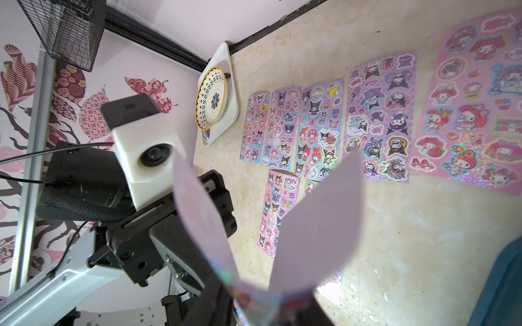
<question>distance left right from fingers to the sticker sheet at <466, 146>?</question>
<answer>right by 23 centimetres</answer>
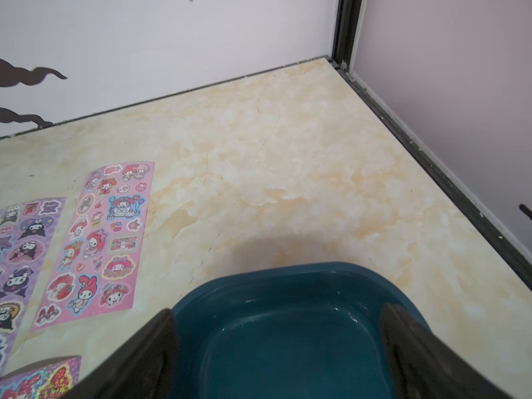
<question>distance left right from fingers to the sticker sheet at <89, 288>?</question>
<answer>left by 18 centimetres</answer>
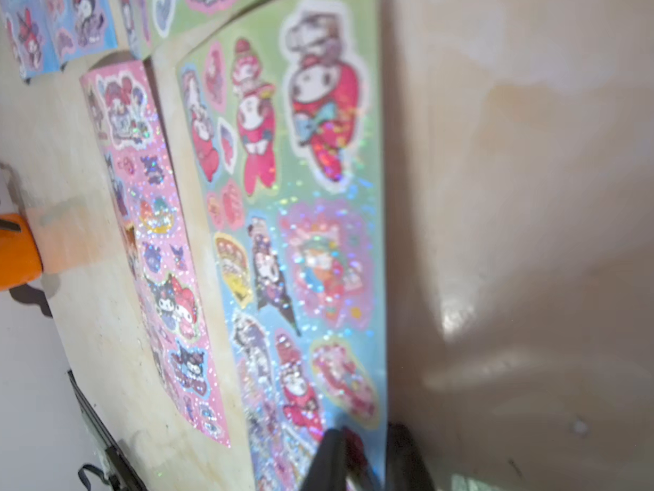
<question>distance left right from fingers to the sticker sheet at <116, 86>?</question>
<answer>left by 10 centimetres</answer>
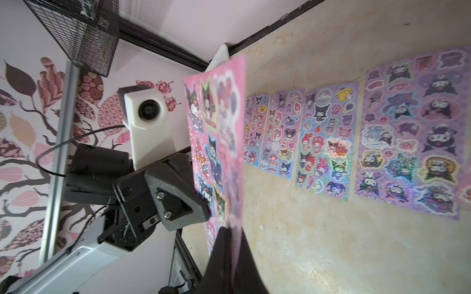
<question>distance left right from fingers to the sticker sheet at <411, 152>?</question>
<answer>right by 21 centimetres</answer>
